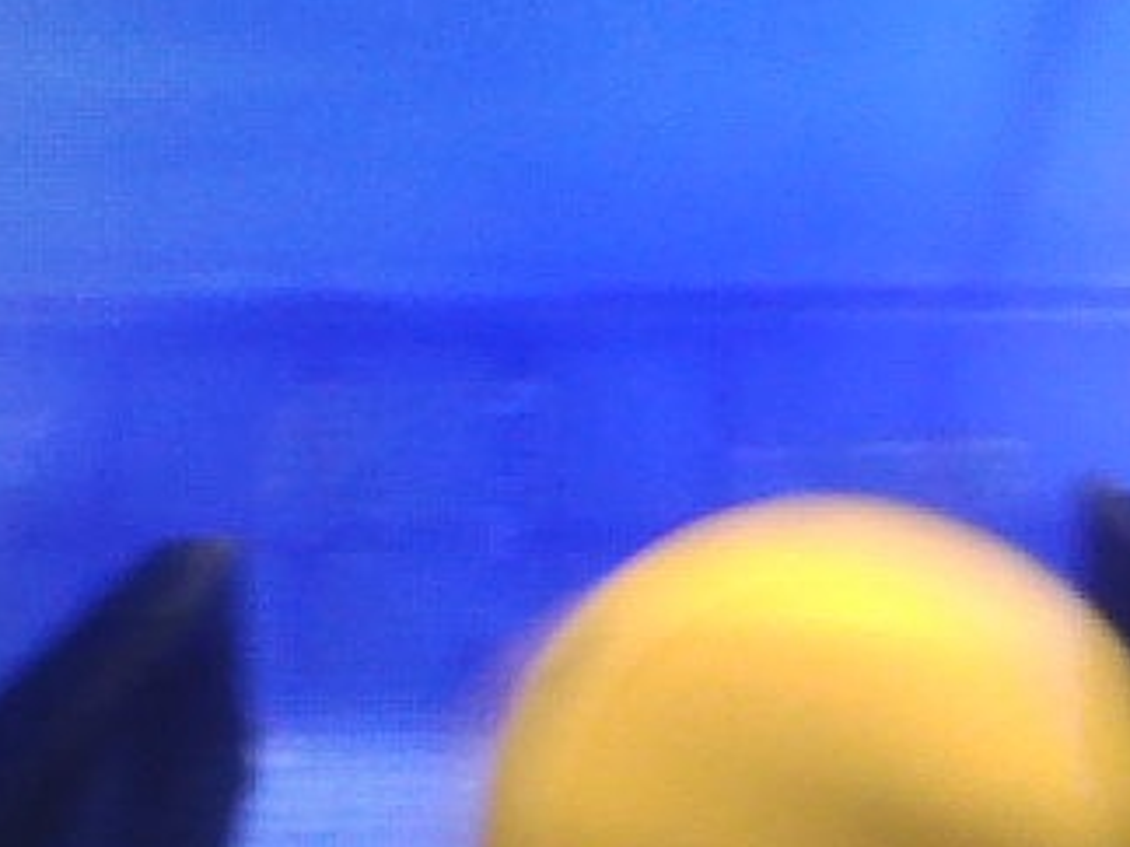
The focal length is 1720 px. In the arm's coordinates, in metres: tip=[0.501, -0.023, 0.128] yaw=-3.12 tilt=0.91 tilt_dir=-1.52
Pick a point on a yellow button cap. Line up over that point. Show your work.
Yellow button cap: at (830, 778)
Spot straight below the gripper: (669, 650)
Offset right in the image ~ 0.009 m
Offset up in the image ~ -0.013 m
Image right, in the arm's axes = (cos(yaw), sin(yaw)) = (cos(-3.12), sin(-3.12)) = (-1.000, -0.022)
Image up, in the arm's axes = (-sin(yaw), cos(yaw)) = (0.022, -1.000)
Move = offset right * image right + offset up * image up = 0.009 * (-1.000, -0.022) + (-0.013) * (0.022, -1.000) = (-0.009, 0.013) m
Target = tip + move = (0.501, -0.023) + (-0.009, 0.013) = (0.492, -0.010) m
Distance to move = sqrt((-0.009)**2 + 0.013**2) = 0.016 m
Lined up before moving (within 0.02 m)? 0.016 < 0.02, so yes
